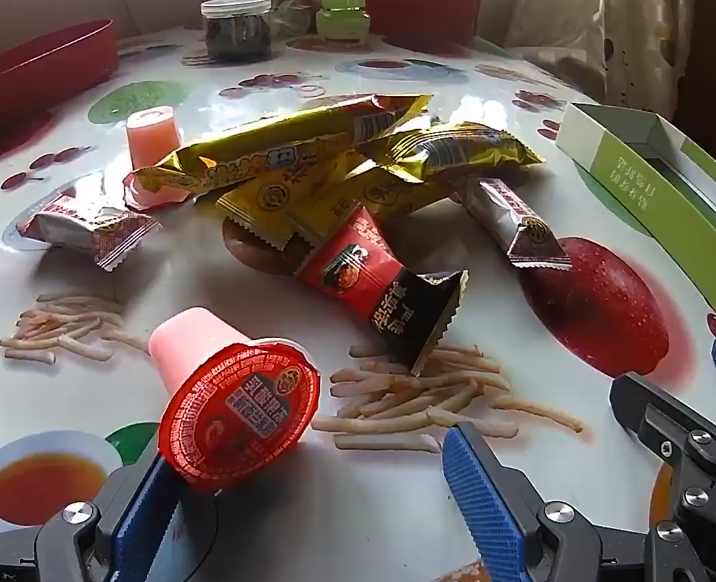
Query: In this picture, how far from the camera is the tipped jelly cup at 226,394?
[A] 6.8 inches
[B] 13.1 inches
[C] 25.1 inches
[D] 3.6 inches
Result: D
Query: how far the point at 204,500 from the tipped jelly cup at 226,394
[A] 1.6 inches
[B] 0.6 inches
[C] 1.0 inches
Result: A
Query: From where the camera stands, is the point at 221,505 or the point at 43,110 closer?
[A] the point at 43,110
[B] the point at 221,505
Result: B
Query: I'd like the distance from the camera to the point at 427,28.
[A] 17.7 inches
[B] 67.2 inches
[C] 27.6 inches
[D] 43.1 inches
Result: A
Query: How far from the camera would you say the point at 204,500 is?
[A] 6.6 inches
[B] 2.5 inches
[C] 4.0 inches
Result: C
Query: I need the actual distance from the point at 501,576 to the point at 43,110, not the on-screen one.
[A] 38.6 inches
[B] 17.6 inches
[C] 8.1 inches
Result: B
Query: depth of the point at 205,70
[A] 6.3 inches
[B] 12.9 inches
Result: B
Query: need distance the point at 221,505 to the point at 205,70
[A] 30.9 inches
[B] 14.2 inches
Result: B
